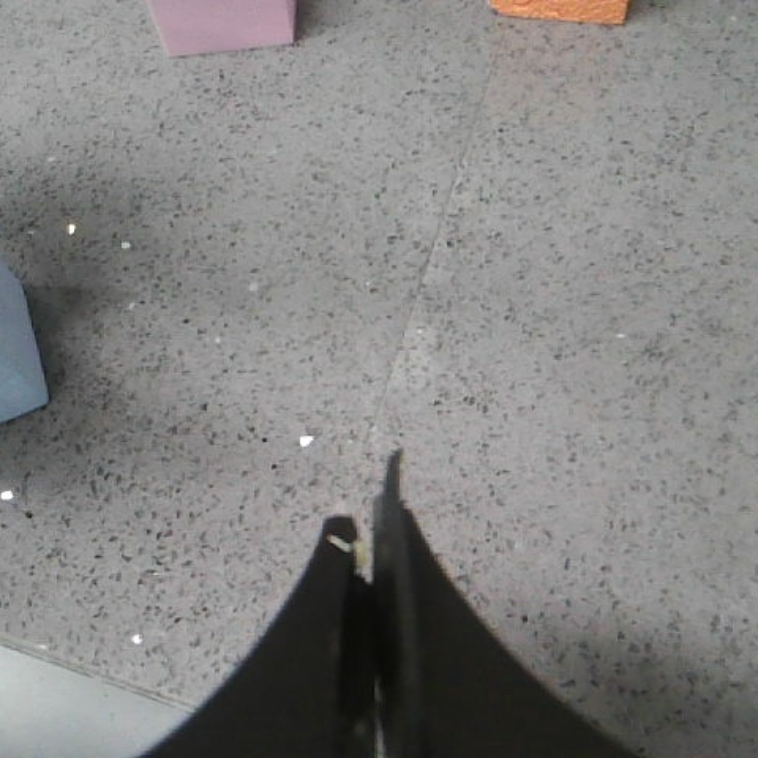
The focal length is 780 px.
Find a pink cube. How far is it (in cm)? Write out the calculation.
Location: (198, 32)
Edges: (158, 27), (294, 27)
Size in the image = 294 - 158 = 136 px
Actual size: about 6.1 cm
Depth = focal length * actual size / size in the image = 780 * 6.1 / 136 = 35.0 cm
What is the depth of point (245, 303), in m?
0.291
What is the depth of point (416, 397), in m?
0.264
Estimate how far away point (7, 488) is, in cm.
26.5
